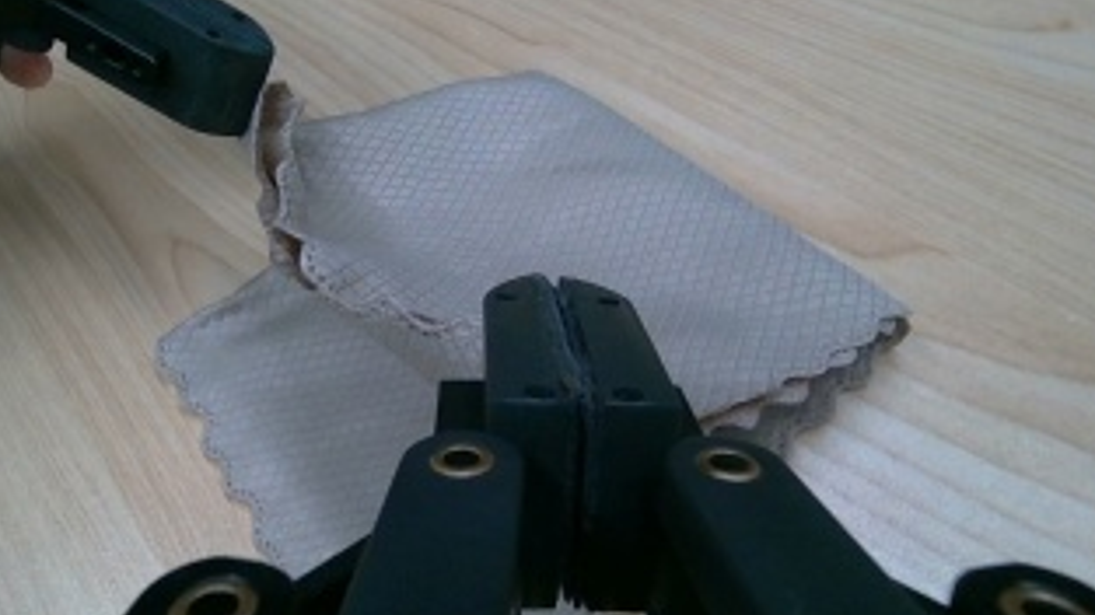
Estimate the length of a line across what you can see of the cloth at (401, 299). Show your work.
Physical size ≈ 15.1 cm
Endpoints: (164, 360), (754, 210)
Apparent size = √((754 − 164)² + (360 − 210)²) = 609 px
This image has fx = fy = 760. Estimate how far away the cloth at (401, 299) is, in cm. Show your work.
Distance from the camera = focal length × physical size ÷ apparent size = 760 × 15.1 ÷ 609 = 18.8 cm
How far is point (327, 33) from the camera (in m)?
0.27
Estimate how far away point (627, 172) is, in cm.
19.4
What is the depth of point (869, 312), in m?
0.16
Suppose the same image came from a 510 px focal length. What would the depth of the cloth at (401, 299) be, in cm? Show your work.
Distance from the camera = focal length × physical size ÷ apparent size = 510 × 15.1 ÷ 609 = 12.6 cm
